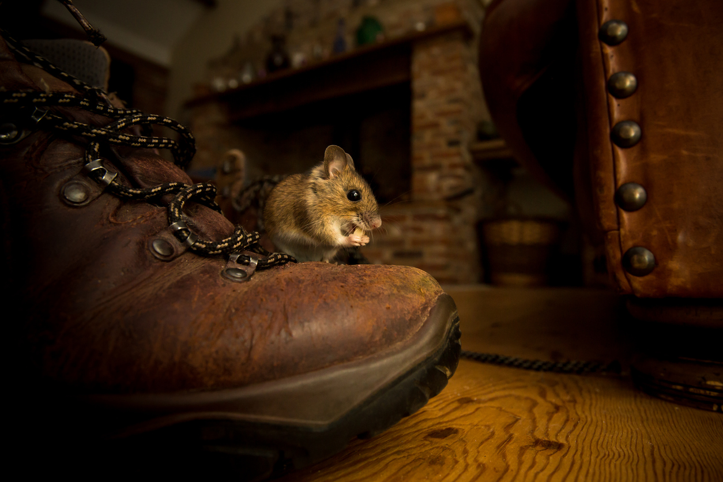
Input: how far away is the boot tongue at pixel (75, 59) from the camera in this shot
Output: Around 11.4 inches.
